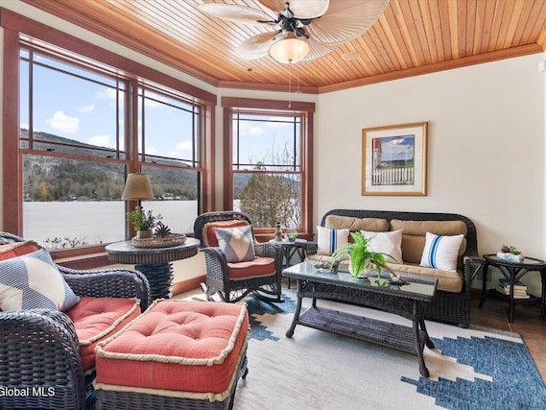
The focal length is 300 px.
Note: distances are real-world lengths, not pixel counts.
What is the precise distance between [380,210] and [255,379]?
2889mm

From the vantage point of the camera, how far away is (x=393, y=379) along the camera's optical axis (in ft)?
6.47

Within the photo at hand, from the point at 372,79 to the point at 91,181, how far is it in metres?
3.69

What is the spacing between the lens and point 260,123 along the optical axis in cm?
448

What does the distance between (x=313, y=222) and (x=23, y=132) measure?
3551 mm

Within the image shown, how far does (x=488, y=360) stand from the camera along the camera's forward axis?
7.30 feet

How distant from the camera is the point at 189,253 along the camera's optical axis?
2.65 meters

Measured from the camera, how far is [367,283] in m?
2.32

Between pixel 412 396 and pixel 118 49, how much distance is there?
3.84 meters

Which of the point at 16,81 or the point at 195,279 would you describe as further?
the point at 195,279

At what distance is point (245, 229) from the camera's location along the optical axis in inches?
137

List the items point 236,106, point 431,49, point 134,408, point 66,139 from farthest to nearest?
1. point 236,106
2. point 431,49
3. point 66,139
4. point 134,408

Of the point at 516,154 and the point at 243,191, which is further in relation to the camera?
the point at 243,191

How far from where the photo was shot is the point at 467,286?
277 centimetres

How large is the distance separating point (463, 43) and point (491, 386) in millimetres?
3210

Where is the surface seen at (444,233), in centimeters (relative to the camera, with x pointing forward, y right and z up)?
(350, 195, -33)

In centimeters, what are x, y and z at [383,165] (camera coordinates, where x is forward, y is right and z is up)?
(412, 148, 53)

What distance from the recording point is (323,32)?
2.05 m

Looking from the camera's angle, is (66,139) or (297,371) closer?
(297,371)

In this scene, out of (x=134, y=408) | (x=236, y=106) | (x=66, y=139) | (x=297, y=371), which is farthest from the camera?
(x=236, y=106)

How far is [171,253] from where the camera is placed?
8.17ft

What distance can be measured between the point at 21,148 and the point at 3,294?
1532 mm

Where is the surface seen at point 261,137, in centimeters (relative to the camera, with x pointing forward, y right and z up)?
(448, -18, 100)
